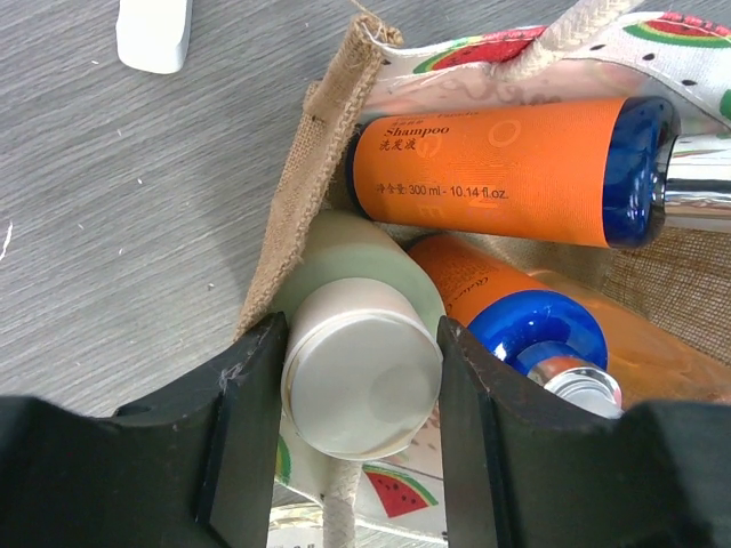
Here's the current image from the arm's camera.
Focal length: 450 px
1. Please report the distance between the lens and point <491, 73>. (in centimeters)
13.8 centimetres.
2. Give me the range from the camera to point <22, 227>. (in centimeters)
24.8 centimetres.
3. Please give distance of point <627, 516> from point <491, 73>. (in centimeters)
12.9 centimetres.
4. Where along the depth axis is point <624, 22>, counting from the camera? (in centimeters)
12.4 centimetres.
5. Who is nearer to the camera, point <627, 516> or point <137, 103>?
Point <627, 516>.
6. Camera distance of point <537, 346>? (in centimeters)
14.6 centimetres.
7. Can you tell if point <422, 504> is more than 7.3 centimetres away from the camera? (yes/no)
Yes.
